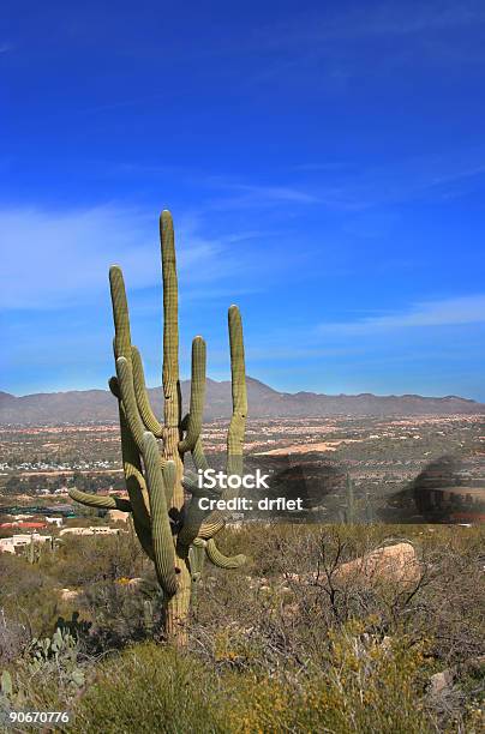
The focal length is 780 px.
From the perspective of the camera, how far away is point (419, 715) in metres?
3.97

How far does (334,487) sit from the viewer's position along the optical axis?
68.8ft

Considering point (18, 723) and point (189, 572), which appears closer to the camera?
point (18, 723)

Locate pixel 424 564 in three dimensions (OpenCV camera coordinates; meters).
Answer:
(1.83, 1.99, 7.89)

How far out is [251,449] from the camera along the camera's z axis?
127 ft

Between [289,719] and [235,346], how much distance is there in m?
5.19

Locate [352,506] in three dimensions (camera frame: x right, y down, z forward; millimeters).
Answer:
(2461, 3133, 17531)

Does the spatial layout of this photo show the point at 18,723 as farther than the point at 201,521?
No

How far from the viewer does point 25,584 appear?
1424 cm

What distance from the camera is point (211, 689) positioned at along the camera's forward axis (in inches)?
195

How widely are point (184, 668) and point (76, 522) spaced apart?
82.6 ft

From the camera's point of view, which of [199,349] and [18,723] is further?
[199,349]

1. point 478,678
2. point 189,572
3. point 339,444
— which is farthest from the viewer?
point 339,444

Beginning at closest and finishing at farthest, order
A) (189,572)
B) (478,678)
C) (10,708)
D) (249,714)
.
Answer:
(249,714) < (10,708) < (478,678) < (189,572)

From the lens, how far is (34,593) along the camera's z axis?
555 inches

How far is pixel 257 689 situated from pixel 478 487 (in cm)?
1733

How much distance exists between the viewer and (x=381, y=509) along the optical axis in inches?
758

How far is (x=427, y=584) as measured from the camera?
777 centimetres

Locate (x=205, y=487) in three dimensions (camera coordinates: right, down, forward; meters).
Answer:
(-0.36, 1.19, 7.74)

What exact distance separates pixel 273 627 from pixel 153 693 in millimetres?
2399

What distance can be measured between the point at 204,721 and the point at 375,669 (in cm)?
100

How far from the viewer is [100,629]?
415 inches

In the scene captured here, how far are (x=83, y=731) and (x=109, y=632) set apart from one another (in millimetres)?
6037
